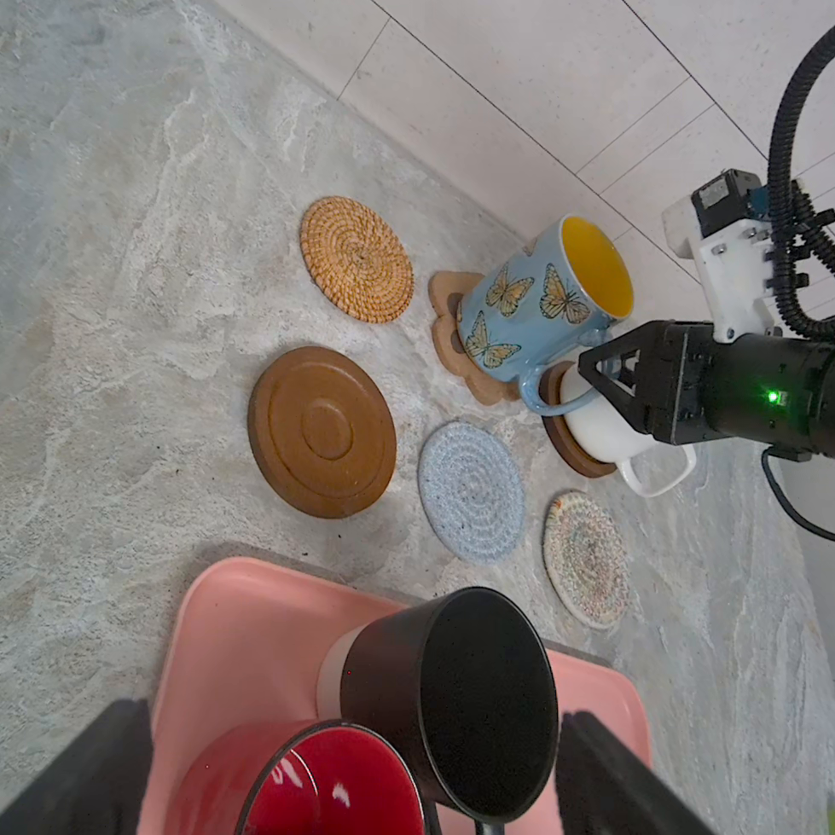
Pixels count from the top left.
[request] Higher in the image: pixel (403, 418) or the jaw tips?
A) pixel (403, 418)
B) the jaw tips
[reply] A)
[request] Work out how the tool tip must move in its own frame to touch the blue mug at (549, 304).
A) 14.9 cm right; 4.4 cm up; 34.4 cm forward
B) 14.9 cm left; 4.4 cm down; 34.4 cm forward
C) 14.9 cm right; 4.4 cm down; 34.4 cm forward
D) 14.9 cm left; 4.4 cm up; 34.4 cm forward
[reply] C)
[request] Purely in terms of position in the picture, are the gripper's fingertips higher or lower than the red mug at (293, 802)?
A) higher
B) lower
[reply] A)
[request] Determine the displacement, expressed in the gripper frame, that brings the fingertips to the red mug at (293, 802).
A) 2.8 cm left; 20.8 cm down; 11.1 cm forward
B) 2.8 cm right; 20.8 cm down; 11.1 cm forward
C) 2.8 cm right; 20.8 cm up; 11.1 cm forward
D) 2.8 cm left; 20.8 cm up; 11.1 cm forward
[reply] A)
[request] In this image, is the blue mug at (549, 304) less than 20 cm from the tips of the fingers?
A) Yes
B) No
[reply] B)
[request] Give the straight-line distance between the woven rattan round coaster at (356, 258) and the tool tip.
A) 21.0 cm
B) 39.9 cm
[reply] B)
